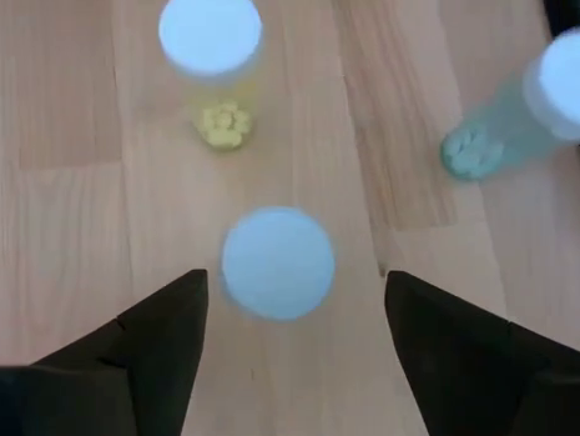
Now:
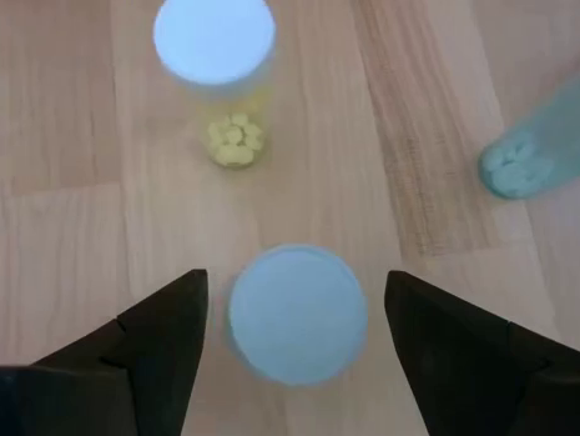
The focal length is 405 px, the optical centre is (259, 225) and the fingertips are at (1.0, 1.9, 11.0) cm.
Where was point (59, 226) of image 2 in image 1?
[64, 200]
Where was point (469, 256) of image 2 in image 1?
[430, 232]
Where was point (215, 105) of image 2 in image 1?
[208, 93]
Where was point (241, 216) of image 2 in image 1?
[230, 194]
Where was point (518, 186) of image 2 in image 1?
[472, 169]
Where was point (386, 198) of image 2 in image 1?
[358, 178]
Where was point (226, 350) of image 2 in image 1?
[224, 305]
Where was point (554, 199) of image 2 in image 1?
[505, 180]
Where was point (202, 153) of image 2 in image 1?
[196, 135]
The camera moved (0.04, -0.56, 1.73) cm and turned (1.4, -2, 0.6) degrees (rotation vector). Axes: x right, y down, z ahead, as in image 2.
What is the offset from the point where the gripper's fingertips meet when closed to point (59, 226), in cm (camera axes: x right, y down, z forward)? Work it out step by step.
Same point in image 1: (64, 200)
Lens distortion: small
Without the rotation = (64, 200) rotated by (-1.4, 2, -0.6) degrees = (81, 212)
Disparity in x = 81 - 59 = 22 px
Pixels from centre = 81 - 259 = -178 px
Depth = (focal length * move right - pixels from centre * move ahead) / disparity = (405 * 0.04 - (-178) * 1.73) / 22 = (16.2 - (-307.94)) / 22 = 324.14 / 22 = 14.7 cm
Right of the camera = (x - centre x) * depth / focal length = (59 - 259) * 14.7 / 405 = -7.3 cm
Down from the camera = (y - centre y) * depth / focal length = (226 - 225) * 14.7 / 405 = 0.0 cm
Offset = (right, down, depth) - fingertips = (-7.3, 0.0, 14.7) - (1.0, 1.9, 11.0) = (-8.3, -1.9, 3.7) cm
Between the fingers? no
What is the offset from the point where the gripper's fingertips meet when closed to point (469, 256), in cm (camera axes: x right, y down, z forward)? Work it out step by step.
Same point in image 1: (430, 232)
Lens distortion: small
Without the rotation = (430, 232) rotated by (-1.4, 2, -0.6) degrees = (447, 240)
Disparity in x = 447 - 469 = -22 px
Pixels from centre = 447 - 259 = 188 px
Depth = (focal length * move right - pixels from centre * move ahead) / disparity = (405 * 0.04 - 188 * 1.73) / (-22) = (16.2 - 325.24) / (-22) = -309.04 / (-22) = 14.0 cm
Right of the camera = (x - centre x) * depth / focal length = (469 - 259) * 14.0 / 405 = 7.3 cm
Down from the camera = (y - centre y) * depth / focal length = (256 - 225) * 14.0 / 405 = 1.1 cm
Offset = (right, down, depth) - fingertips = (7.3, 1.1, 14.0) - (1.0, 1.9, 11.0) = (6.3, -0.8, 3.0) cm
Between the fingers? no
